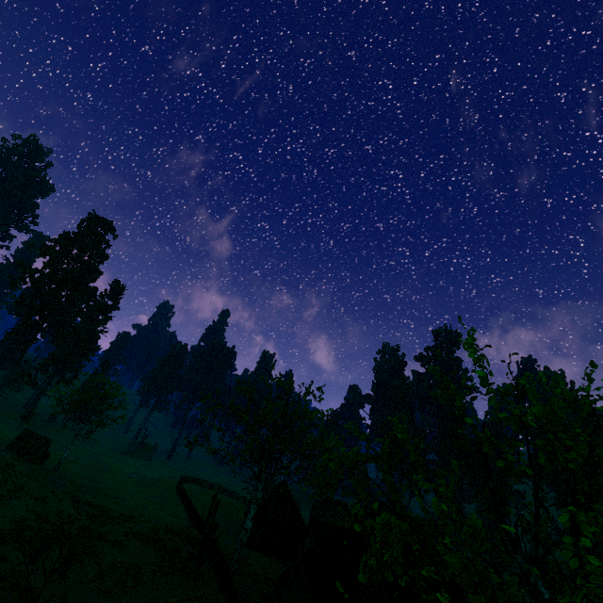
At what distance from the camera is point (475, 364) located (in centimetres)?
813

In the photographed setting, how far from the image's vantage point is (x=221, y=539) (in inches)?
1476

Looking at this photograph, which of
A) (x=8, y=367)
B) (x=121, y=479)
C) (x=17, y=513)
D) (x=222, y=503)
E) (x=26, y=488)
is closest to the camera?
(x=17, y=513)

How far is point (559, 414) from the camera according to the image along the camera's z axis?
5371 mm

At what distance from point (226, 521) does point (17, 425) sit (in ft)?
129

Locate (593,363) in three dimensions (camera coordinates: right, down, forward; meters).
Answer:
(7.56, 1.60, 7.82)

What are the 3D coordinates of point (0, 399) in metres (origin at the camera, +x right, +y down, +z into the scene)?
(-63.87, 20.89, 63.97)

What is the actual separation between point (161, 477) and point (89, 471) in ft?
36.2

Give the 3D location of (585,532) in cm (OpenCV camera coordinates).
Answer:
(371, 302, 394)

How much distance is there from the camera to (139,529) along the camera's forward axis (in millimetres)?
27172

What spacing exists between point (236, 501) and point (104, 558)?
1709 inches

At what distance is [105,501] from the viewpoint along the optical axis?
3069 centimetres

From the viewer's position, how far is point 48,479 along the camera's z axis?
29000 mm

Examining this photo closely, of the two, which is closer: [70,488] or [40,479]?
[40,479]

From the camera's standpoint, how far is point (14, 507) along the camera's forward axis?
72.4ft

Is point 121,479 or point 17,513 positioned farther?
point 121,479

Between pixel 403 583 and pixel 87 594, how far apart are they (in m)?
23.4

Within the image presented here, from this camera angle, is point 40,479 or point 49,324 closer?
point 40,479

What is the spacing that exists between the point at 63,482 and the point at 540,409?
134ft

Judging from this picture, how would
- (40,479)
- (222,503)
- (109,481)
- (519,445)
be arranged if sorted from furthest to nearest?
(222,503), (109,481), (40,479), (519,445)

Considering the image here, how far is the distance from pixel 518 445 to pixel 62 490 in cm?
3831

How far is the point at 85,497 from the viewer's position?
29.3 m

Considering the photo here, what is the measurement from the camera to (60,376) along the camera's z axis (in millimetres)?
70688
